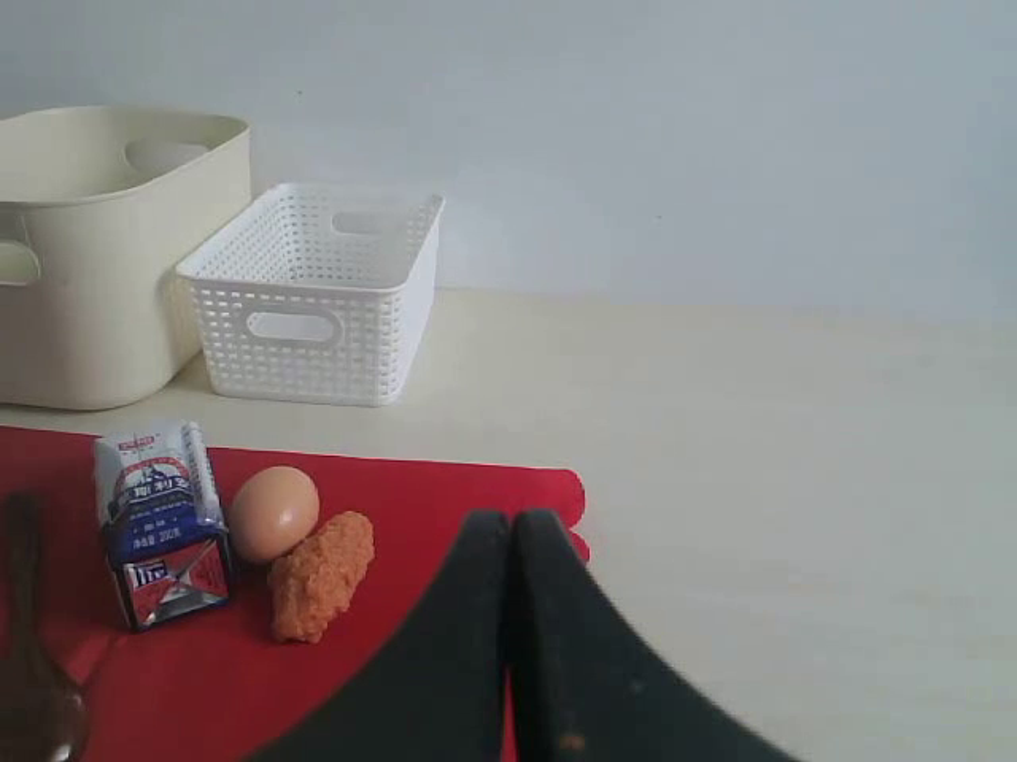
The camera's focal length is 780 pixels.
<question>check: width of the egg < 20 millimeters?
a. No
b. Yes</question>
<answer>a.</answer>
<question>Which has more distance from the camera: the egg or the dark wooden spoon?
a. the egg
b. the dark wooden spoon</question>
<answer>a.</answer>
